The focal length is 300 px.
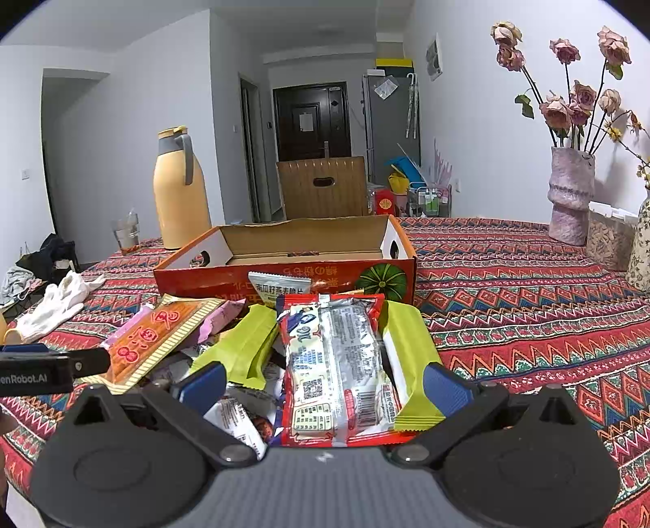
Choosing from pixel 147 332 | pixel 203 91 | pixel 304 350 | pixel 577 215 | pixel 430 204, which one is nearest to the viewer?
pixel 304 350

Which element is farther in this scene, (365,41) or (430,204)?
(365,41)

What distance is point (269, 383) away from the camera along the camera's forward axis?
0.229m

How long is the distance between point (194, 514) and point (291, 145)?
199.01 inches

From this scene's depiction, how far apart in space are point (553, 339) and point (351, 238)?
36.9 centimetres

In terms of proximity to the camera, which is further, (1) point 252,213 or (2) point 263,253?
(1) point 252,213

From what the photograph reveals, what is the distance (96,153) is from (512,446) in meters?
3.989

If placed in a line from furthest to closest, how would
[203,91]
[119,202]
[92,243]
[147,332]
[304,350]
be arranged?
1. [92,243]
2. [119,202]
3. [203,91]
4. [147,332]
5. [304,350]

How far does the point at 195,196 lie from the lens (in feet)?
2.192

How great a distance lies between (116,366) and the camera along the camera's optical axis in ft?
0.720

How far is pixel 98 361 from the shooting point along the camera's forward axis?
15.8 centimetres

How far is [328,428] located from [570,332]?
301mm

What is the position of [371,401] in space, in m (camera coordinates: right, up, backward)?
(0.031, -0.074, -0.195)

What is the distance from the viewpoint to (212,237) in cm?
50.5

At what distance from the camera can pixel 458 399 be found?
9.4cm

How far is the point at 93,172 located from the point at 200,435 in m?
3.989

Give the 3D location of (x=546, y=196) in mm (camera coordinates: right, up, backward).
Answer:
(771, 339, -814)

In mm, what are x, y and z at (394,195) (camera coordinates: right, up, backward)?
(499, 707, -2089)

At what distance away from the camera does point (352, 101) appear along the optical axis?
13.248 feet

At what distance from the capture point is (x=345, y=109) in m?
4.119

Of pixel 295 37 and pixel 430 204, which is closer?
pixel 430 204

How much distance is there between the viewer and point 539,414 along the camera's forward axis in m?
0.061

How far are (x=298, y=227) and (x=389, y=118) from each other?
278.0 centimetres
